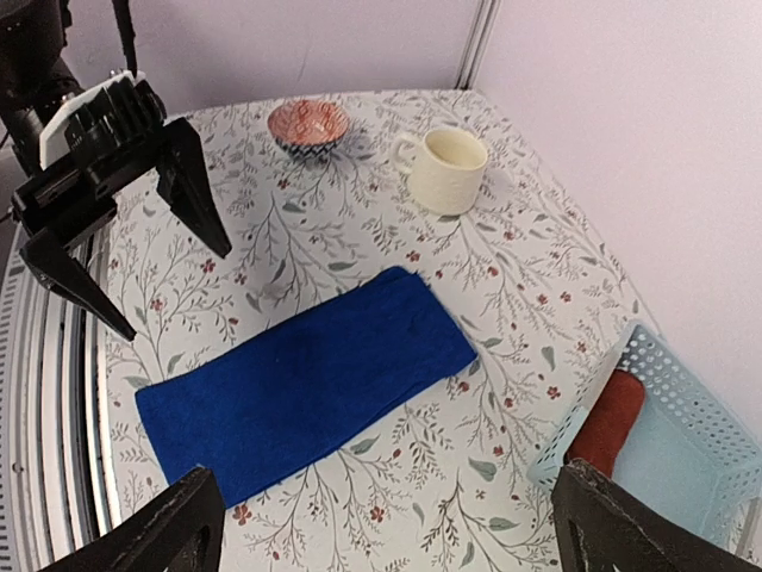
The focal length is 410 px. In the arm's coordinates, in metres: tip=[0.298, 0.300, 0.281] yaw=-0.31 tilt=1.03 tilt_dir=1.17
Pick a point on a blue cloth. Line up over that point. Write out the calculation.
Blue cloth: pixel (279, 402)
Where the gripper would land: (342, 512)
Gap right in the image: about -0.062 m
Gap up in the image: about 0.102 m
Image right, in the arm's axes = (cos(yaw), sin(yaw)) = (cos(-0.31), sin(-0.31)) = (0.952, -0.305)
Image up, in the arm's axes = (-sin(yaw), cos(yaw)) = (0.305, 0.952)
Move = gap right * image right + gap up * image up = -0.062 * (0.952, -0.305) + 0.102 * (0.305, 0.952) = (-0.028, 0.116) m
New position = tip + move = (0.298, 0.300) + (-0.028, 0.116) = (0.270, 0.416) m
Length of the move = sqrt((-0.028)^2 + 0.116^2) = 0.119 m
Lined up already (within 0.02 m)? 0.119 >= 0.02, so no
